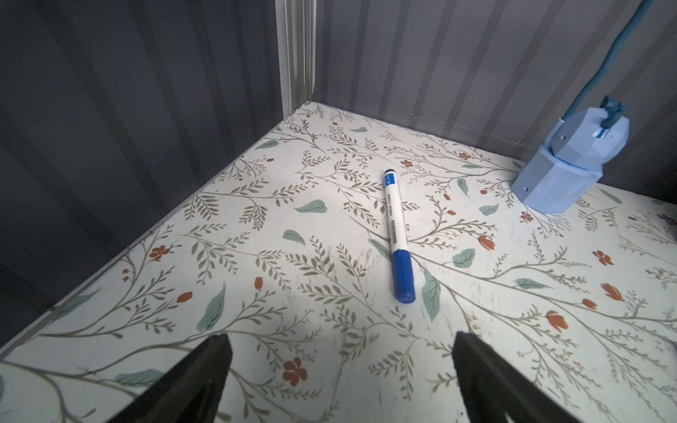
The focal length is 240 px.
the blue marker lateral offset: 52 mm to the right.
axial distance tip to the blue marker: 115 mm.
